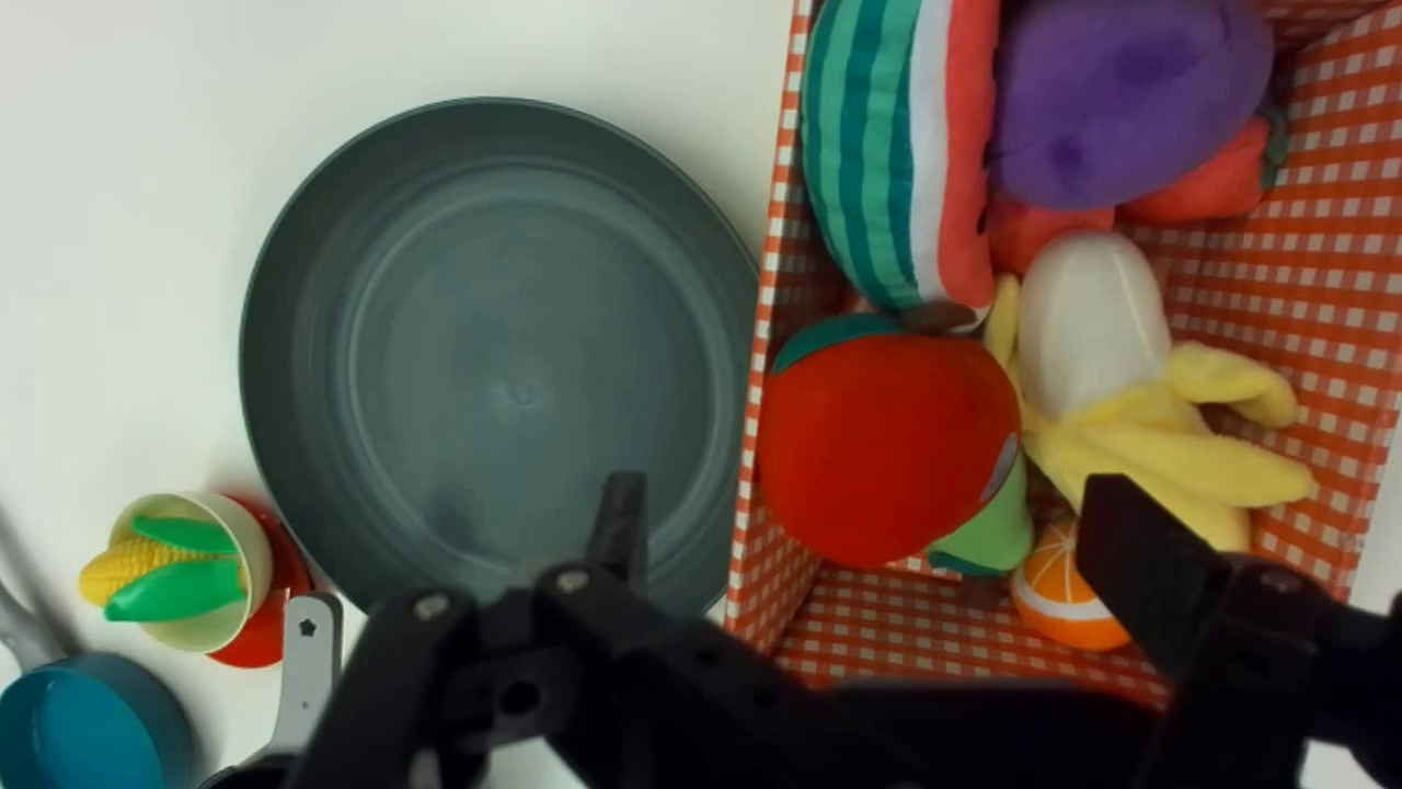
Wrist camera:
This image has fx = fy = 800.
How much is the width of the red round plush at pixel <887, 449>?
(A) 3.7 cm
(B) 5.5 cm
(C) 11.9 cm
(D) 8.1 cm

D

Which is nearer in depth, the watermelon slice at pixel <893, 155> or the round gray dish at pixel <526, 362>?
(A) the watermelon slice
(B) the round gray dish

A

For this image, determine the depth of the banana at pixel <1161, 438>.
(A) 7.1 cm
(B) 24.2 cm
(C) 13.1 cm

B

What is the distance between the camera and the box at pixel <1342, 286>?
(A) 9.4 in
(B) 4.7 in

A

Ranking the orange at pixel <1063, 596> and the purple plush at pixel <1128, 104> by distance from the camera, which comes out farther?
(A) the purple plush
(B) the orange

B

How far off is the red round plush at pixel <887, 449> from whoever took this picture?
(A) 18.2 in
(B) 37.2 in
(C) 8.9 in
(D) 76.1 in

C

